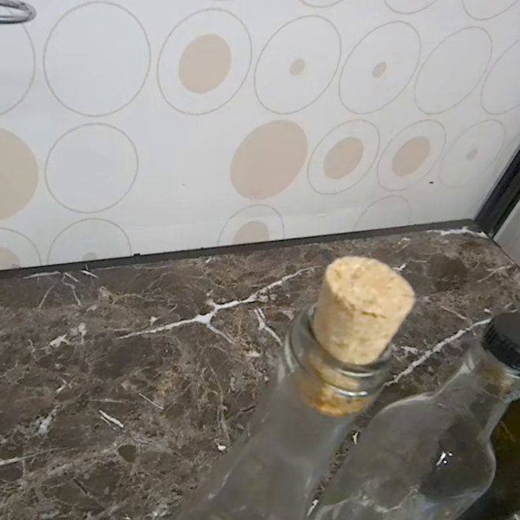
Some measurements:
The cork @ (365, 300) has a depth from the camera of 12.9 cm.
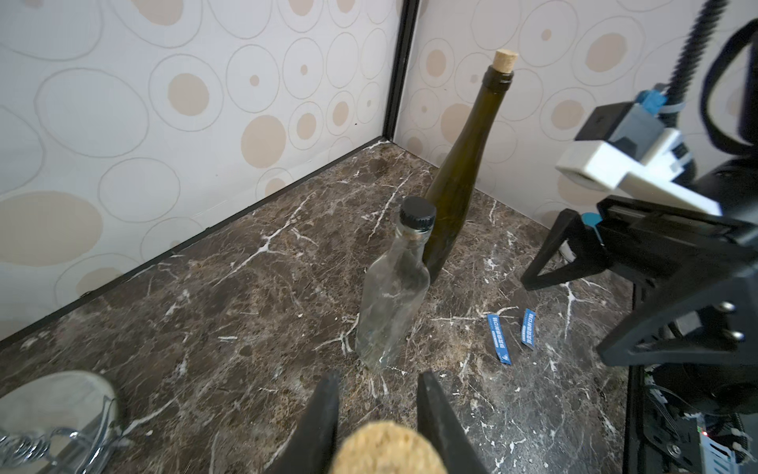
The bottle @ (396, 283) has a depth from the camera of 25.1 cm.
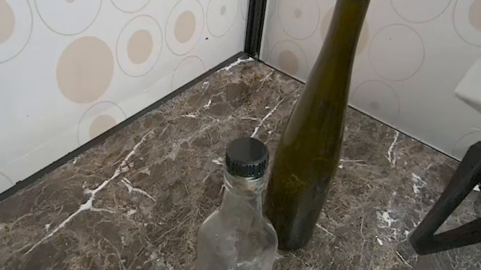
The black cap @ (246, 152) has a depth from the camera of 23.9 cm.
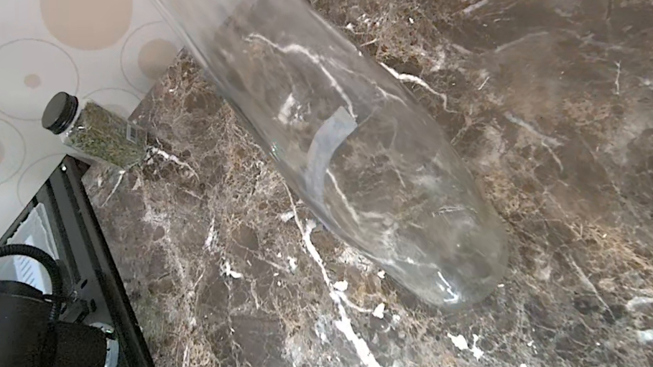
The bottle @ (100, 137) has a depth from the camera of 54.2 cm.
